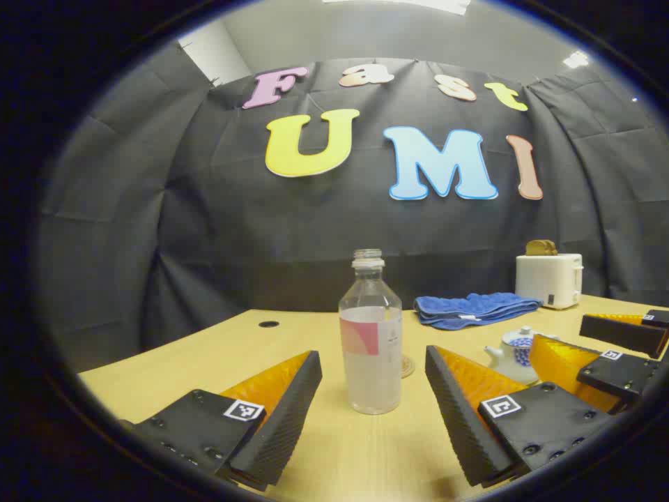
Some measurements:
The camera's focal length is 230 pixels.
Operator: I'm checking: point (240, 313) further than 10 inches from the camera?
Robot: yes
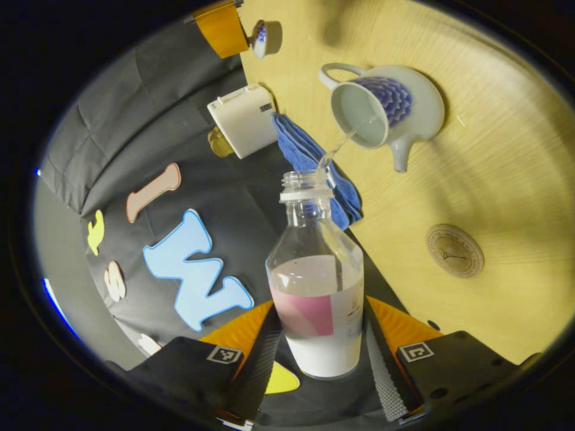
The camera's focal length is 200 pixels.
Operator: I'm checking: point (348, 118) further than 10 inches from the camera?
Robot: no
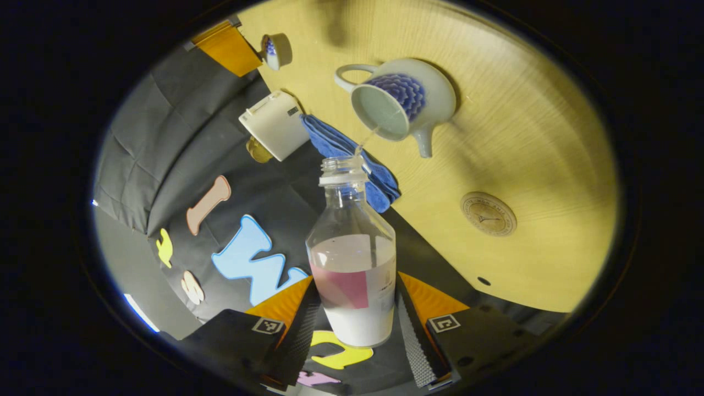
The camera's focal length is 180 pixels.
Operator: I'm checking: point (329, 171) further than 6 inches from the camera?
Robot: no
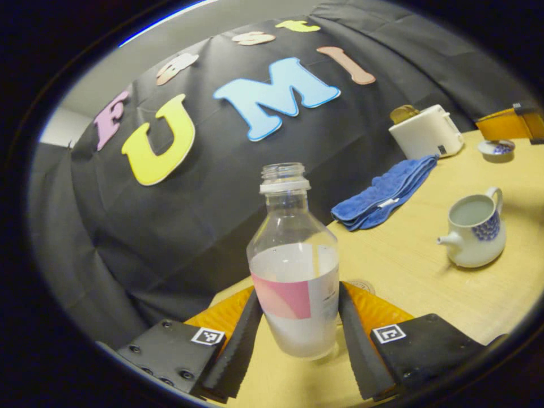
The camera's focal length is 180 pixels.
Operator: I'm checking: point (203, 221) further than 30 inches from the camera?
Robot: no
